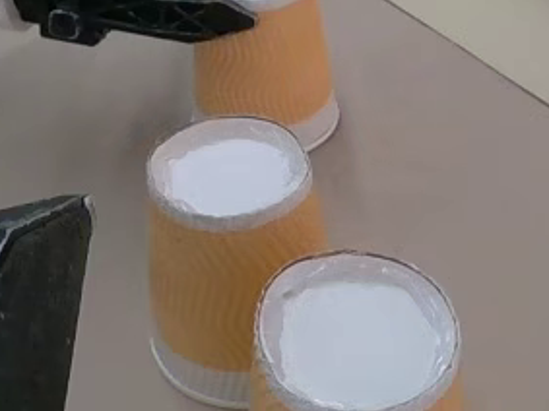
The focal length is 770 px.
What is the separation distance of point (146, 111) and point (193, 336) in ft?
0.605

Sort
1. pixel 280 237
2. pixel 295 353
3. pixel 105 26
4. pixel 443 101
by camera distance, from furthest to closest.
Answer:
pixel 443 101 > pixel 105 26 > pixel 280 237 > pixel 295 353

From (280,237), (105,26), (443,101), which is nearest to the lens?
(280,237)

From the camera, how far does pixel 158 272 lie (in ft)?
0.830

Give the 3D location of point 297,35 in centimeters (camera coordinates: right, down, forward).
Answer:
(1.0, -7.5, 33.7)

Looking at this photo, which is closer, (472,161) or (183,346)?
(183,346)

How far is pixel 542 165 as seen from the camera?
14.42 inches

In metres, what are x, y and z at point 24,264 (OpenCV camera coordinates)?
(-0.025, 0.006, 0.077)

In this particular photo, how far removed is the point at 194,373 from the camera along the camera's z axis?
0.266 metres

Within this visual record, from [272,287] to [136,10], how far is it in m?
0.165

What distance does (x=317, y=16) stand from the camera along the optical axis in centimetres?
34.9

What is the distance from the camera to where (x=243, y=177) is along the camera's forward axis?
24.1cm

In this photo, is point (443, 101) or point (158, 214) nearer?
point (158, 214)

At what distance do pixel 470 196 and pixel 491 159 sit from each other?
0.030 m

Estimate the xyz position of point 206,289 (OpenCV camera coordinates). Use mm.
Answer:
(-21, 26, 242)

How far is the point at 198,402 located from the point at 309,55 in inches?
6.42

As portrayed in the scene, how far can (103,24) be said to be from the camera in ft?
1.077

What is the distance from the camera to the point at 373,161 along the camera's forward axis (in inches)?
14.62

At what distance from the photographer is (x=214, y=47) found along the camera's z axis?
0.329 m

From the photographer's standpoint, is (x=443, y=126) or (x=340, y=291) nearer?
(x=340, y=291)

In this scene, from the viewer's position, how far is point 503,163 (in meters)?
0.367

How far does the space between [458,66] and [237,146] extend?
0.729 feet

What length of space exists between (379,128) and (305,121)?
0.048 metres
